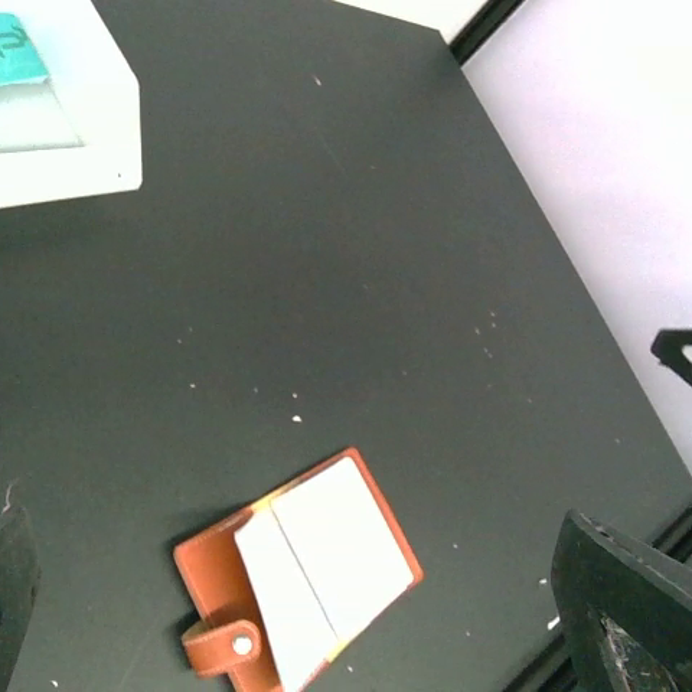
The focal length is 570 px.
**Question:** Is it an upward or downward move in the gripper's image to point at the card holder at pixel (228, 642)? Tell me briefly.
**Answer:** Needs to go down.

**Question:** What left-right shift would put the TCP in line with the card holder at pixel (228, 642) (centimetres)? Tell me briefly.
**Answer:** From here, 3.6 centimetres to the left.

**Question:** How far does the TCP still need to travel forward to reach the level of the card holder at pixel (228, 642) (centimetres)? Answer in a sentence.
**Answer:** I'd say 12.7 centimetres.

